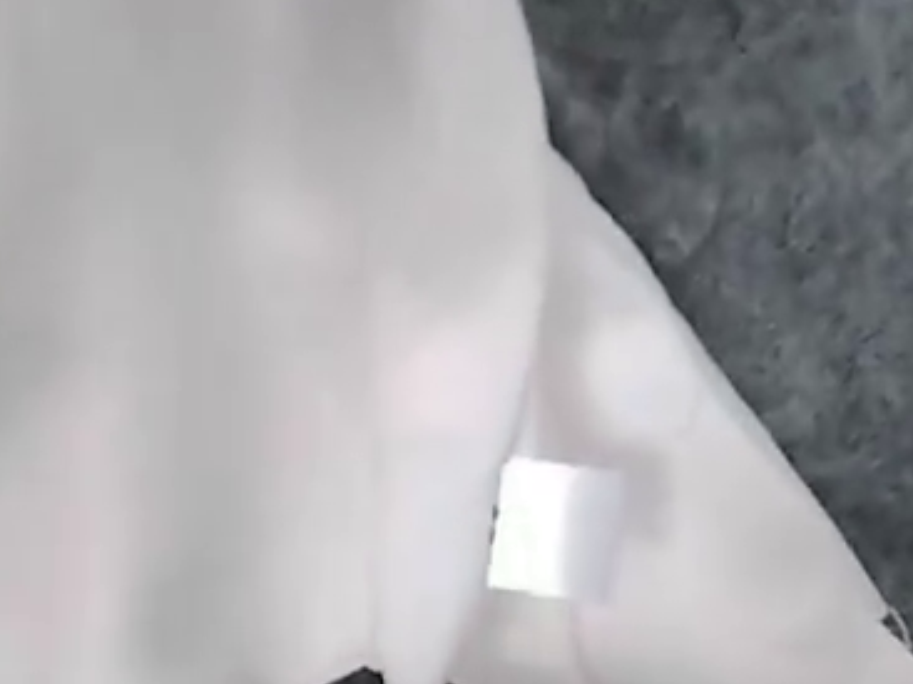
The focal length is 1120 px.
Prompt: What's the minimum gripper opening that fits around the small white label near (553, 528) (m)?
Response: roughly 0.016 metres

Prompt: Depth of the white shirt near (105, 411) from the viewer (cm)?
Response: The camera is 13.6 centimetres from the white shirt near (105, 411).

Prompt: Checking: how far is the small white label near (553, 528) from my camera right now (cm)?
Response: 14.2 centimetres from the camera.

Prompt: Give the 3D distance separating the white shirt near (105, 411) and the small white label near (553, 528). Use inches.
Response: 2.2 inches or so.

